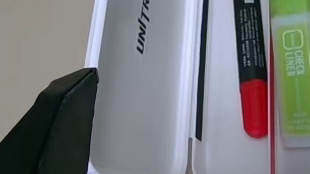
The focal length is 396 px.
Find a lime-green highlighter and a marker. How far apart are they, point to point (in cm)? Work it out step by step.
Lime-green highlighter: at (293, 53), depth ≈ 23.1 cm
Marker: at (250, 49), depth ≈ 24.8 cm
Gap in the image plane ≈ 2.2 cm
Depth gap = 24.8 - 23.1 = 1.7 cm
Distance = √(gap in the image plane² + depth gap²) = √(2.2² + 1.7²) = 2.8 cm
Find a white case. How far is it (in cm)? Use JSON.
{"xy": [145, 34], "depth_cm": 23.6}
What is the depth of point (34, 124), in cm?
9.1
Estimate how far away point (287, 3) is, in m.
0.238
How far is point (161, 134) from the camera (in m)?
0.232
